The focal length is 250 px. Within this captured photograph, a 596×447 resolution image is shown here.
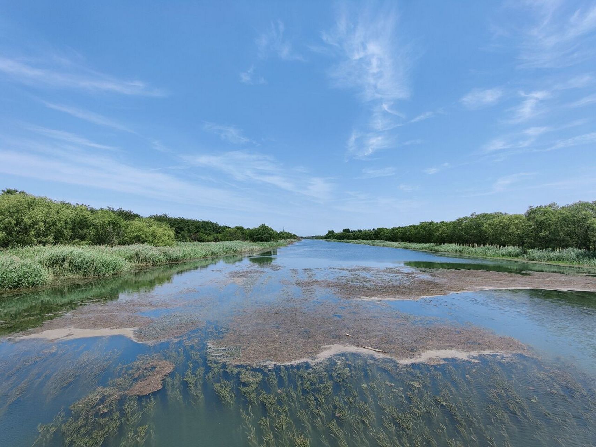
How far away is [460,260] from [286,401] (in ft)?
120

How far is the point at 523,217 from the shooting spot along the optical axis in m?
44.3

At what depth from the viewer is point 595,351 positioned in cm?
647

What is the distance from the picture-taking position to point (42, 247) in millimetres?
16219

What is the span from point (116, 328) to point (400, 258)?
3747 cm

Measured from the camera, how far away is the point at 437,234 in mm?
67438

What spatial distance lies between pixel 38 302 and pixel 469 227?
67.7m

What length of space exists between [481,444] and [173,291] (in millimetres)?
14120

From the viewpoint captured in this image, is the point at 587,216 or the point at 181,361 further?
the point at 587,216

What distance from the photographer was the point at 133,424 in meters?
3.82

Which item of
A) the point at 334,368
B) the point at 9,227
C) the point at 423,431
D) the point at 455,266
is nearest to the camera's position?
the point at 423,431

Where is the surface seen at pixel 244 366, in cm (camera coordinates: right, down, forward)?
(-120, 319, 568)

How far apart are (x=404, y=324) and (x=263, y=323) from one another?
478cm

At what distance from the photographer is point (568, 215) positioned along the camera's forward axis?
95.3 ft

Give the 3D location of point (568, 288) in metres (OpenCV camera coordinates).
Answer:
(15.45, 3.71, 14.52)

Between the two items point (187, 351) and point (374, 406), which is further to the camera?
point (187, 351)

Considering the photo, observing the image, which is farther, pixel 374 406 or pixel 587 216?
pixel 587 216

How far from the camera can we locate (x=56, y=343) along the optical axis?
6957mm

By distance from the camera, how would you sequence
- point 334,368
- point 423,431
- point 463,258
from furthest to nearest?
point 463,258 → point 334,368 → point 423,431

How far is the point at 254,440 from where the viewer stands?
3.53 meters

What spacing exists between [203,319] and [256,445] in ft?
21.0

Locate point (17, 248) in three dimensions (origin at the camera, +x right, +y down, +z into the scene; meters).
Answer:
(-17.89, 1.57, 16.23)

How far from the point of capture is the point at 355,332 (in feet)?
25.8
